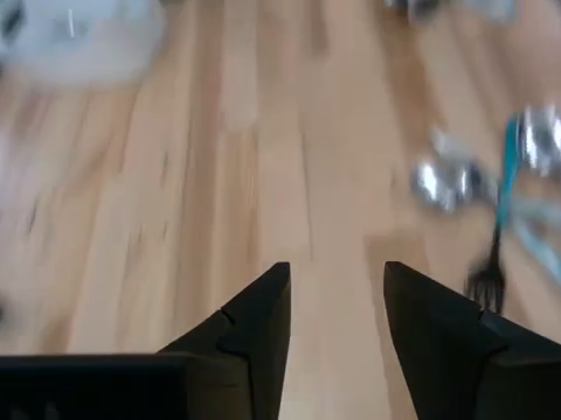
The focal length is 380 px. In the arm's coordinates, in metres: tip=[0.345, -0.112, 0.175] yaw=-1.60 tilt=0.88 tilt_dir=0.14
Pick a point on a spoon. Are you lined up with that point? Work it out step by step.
Spoon: at (547, 146)
Where the gripper would land if lowered straight down: (369, 365)
Offset right in the picture: about 0.155 m
Offset up in the picture: about 0.157 m
Picture right, in the arm's axes = (cos(yaw), sin(yaw)) = (cos(-1.60), sin(-1.60)) = (-0.029, -1.000)
Picture up, in the arm's axes = (-sin(yaw), cos(yaw)) = (1.000, -0.029)
Move = offset right * picture right + offset up * picture up = 0.155 * (-0.029, -1.000) + 0.157 * (1.000, -0.029) = (0.153, -0.160) m
New position = tip + move = (0.345, -0.112) + (0.153, -0.160) = (0.498, -0.272) m
Distance to move = sqrt(0.153^2 + (-0.160)^2) = 0.221 m
Lined up (within 0.02 m)? 0.221 >= 0.02, so no
